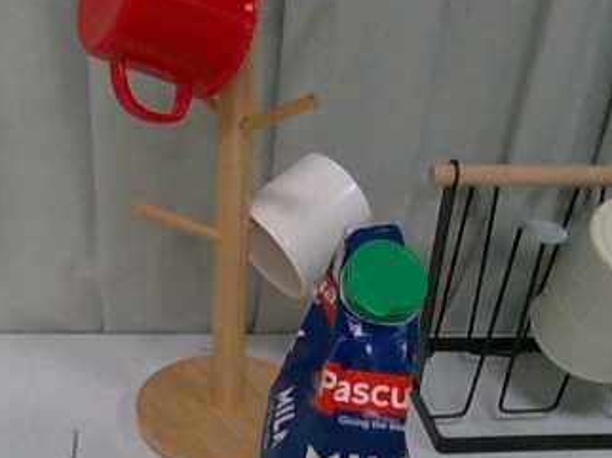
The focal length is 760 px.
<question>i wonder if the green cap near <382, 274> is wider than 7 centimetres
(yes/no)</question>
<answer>No.</answer>
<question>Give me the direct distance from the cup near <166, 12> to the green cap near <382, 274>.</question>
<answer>Estimated: 171 millimetres.</answer>
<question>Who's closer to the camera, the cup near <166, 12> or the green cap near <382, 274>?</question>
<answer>Pretty sure it's the green cap.</answer>
